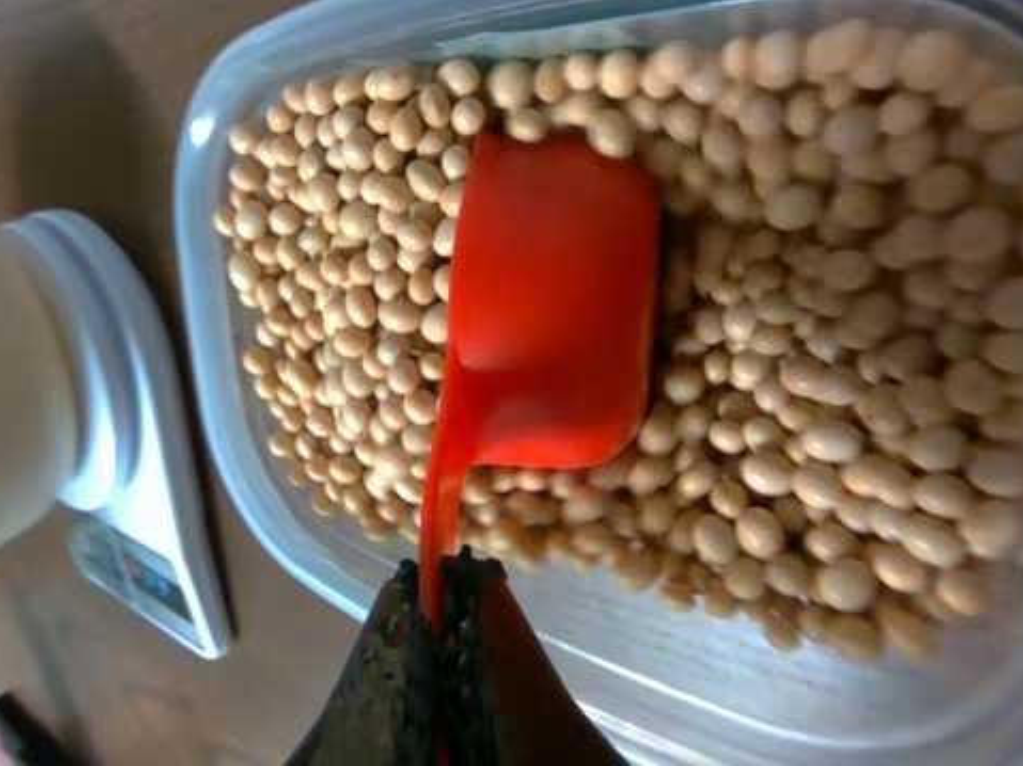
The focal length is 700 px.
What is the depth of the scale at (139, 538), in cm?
35.4
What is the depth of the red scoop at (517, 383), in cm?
10.9
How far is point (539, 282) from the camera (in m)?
0.103
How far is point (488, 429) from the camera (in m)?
0.102
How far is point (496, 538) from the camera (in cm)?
13.4
